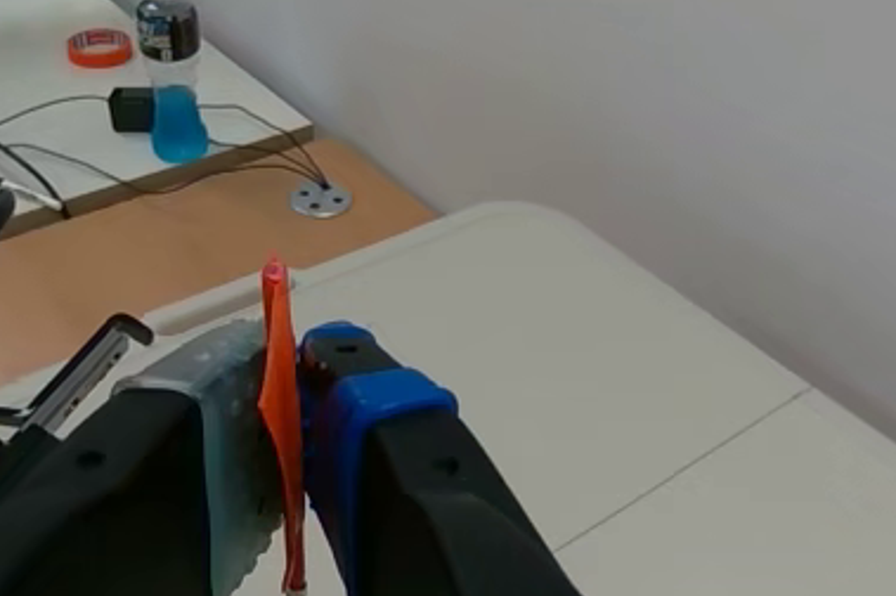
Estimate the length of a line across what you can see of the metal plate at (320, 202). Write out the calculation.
Real size ≈ 6.9 cm
Opposite edges: (291, 201), (351, 201)
Size in pixels = 351 − 291 = 60 px
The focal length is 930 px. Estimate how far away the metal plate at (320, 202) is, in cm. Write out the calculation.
Distance from the camera = focal length × real size / size in pixels = 930 × 6.9 / 60 = 107.0 cm
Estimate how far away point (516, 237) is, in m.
0.687
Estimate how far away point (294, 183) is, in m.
1.111
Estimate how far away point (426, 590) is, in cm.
8.2
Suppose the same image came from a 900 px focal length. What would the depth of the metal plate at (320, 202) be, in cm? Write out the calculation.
Distance from the camera = focal length × real size / size in pixels = 900 × 6.9 / 60 = 103.5 cm
